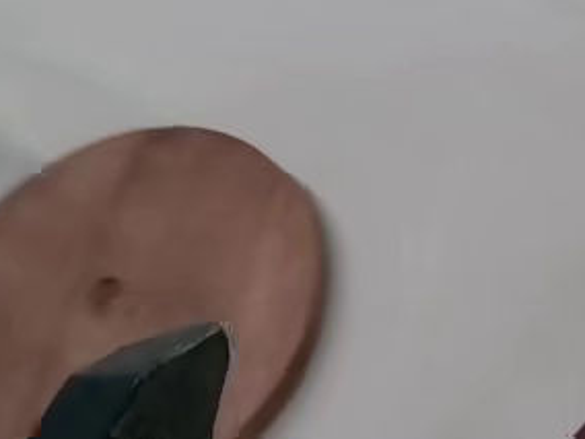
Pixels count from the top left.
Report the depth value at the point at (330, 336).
24.4 cm

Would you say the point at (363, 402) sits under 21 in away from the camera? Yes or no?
Yes

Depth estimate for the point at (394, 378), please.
22.9 cm

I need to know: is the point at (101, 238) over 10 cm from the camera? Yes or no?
Yes

